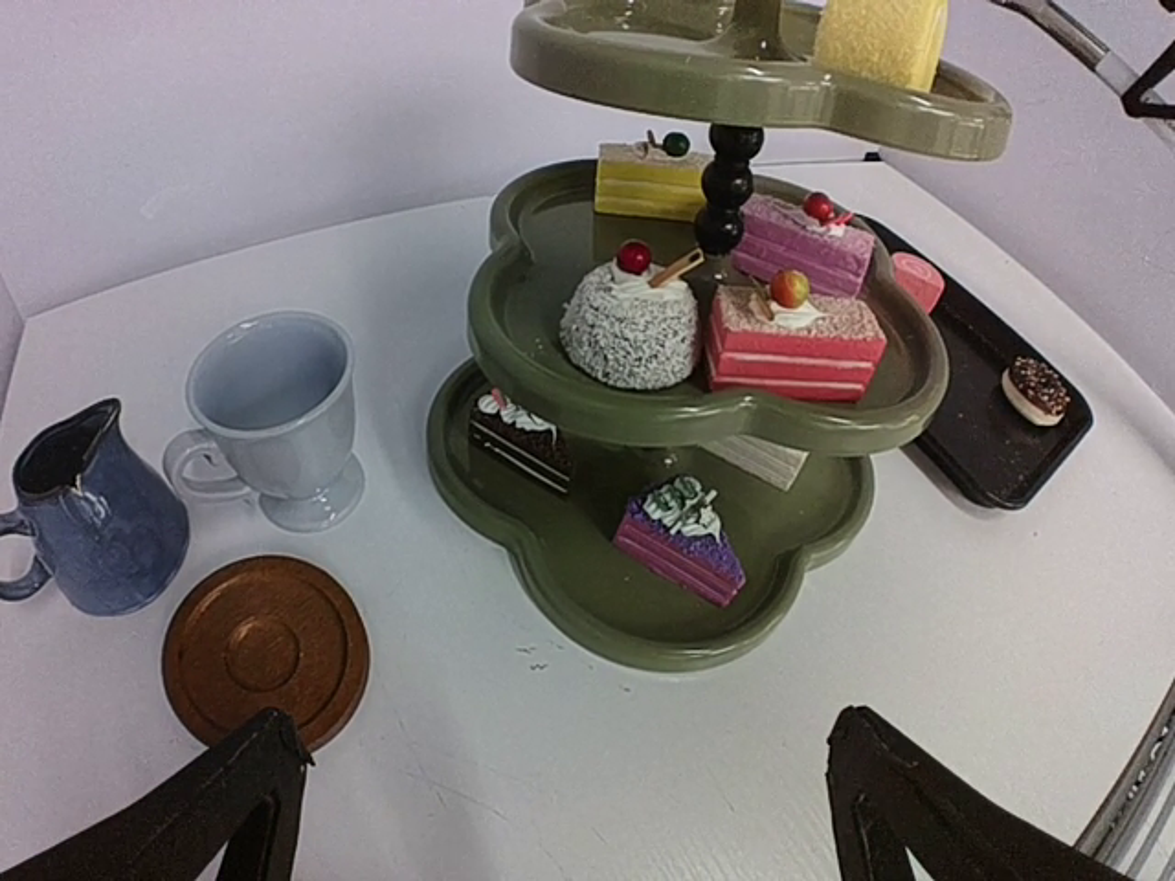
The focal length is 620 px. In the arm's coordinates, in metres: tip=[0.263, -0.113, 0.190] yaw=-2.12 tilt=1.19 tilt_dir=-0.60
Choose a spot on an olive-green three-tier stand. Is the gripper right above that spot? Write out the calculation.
Olive-green three-tier stand: at (724, 63)
Going straight down, the gripper lands at: (523, 843)
Offset right in the picture ~ 0.033 m
Offset up in the picture ~ 0.141 m
Picture right, in the arm's axes = (cos(yaw), sin(yaw)) = (cos(-2.12), sin(-2.12)) = (-0.522, -0.853)
Picture up, in the arm's axes = (-sin(yaw), cos(yaw)) = (0.853, -0.522)
Move = offset right * picture right + offset up * picture up = 0.033 * (-0.522, -0.853) + 0.141 * (0.853, -0.522) = (0.103, -0.102) m
Goal = tip + move = (0.263, -0.113) + (0.103, -0.102) = (0.366, -0.215) m
Distance to move = sqrt(0.103**2 + (-0.102)**2) = 0.145 m
Lined up (within 0.02 m)? 0.145 >= 0.02, so no
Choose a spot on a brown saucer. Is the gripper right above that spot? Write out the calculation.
Brown saucer: at (267, 634)
Going straight down, the gripper lands at: (523, 843)
Offset right in the picture ~ -0.133 m
Offset up in the picture ~ 0.089 m
Picture right, in the arm's axes = (cos(yaw), sin(yaw)) = (cos(-2.12), sin(-2.12)) = (-0.522, -0.853)
Picture up, in the arm's axes = (-sin(yaw), cos(yaw)) = (0.853, -0.522)
Move = offset right * picture right + offset up * picture up = -0.133 * (-0.522, -0.853) + 0.089 * (0.853, -0.522) = (0.145, 0.067) m
Goal = tip + move = (0.263, -0.113) + (0.145, 0.067) = (0.408, -0.046) m
Distance to move = sqrt(0.145**2 + 0.067**2) = 0.160 m
Lined up (within 0.02 m)? 0.160 >= 0.02, so no
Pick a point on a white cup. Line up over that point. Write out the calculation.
White cup: at (270, 395)
Going straight down, the gripper lands at: (523, 843)
Offset right in the picture ~ -0.151 m
Offset up in the picture ~ 0.205 m
Picture right, in the arm's axes = (cos(yaw), sin(yaw)) = (cos(-2.12), sin(-2.12)) = (-0.522, -0.853)
Picture up, in the arm's axes = (-sin(yaw), cos(yaw)) = (0.853, -0.522)
Move = offset right * picture right + offset up * picture up = -0.151 * (-0.522, -0.853) + 0.205 * (0.853, -0.522) = (0.254, 0.022) m
Goal = tip + move = (0.263, -0.113) + (0.254, 0.022) = (0.517, -0.091) m
Distance to move = sqrt(0.254**2 + 0.022**2) = 0.255 m
Lined up before moving (within 0.02 m)? 0.255 >= 0.02, so no
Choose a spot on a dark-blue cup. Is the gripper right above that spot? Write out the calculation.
Dark-blue cup: at (103, 522)
Going straight down, the gripper lands at: (523, 843)
Offset right in the picture ~ -0.220 m
Offset up in the picture ~ 0.112 m
Picture right, in the arm's axes = (cos(yaw), sin(yaw)) = (cos(-2.12), sin(-2.12)) = (-0.522, -0.853)
Picture up, in the arm's axes = (-sin(yaw), cos(yaw)) = (0.853, -0.522)
Move = offset right * picture right + offset up * picture up = -0.220 * (-0.522, -0.853) + 0.112 * (0.853, -0.522) = (0.210, 0.129) m
Goal = tip + move = (0.263, -0.113) + (0.210, 0.129) = (0.473, 0.016) m
Distance to move = sqrt(0.210**2 + 0.129**2) = 0.246 m
Lined up (within 0.02 m)? 0.246 >= 0.02, so no
